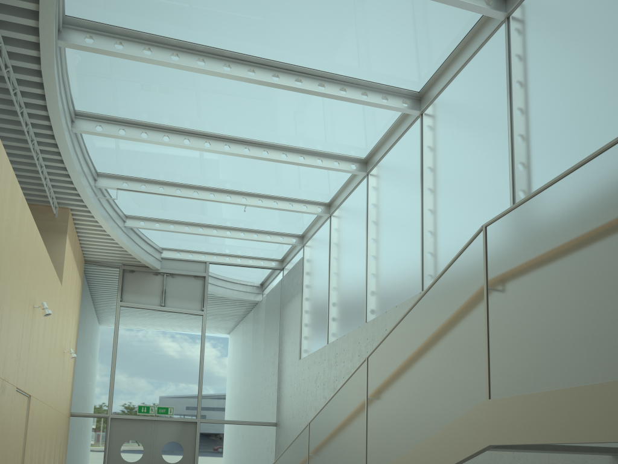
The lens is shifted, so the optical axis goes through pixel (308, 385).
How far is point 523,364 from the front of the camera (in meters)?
2.56

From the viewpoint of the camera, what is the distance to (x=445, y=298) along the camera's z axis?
10.7ft

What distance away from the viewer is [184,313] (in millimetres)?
12412

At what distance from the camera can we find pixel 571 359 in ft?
7.46

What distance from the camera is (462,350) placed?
305cm

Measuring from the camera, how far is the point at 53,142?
6.97 meters

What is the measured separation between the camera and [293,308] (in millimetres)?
12086

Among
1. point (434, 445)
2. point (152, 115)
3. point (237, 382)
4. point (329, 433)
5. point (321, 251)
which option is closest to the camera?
point (434, 445)

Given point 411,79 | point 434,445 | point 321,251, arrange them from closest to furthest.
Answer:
point 434,445 < point 411,79 < point 321,251

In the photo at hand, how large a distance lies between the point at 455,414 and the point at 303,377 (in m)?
8.00

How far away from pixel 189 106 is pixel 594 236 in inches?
254

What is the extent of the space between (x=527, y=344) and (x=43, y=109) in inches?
258

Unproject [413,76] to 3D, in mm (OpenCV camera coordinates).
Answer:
(1338, -3946, 6549)

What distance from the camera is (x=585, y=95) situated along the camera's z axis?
4316mm

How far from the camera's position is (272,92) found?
22.2ft

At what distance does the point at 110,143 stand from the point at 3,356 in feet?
13.9

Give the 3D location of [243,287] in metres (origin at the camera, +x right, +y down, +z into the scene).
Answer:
(-1.66, -2.47, 12.98)

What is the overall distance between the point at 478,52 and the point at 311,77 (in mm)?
2012

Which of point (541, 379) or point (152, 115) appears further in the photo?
point (152, 115)

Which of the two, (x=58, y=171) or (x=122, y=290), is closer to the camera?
(x=58, y=171)

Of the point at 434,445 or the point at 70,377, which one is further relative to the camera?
the point at 70,377

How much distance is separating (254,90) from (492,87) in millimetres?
3022

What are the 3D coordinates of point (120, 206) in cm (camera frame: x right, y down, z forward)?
(-370, -352, 1007)
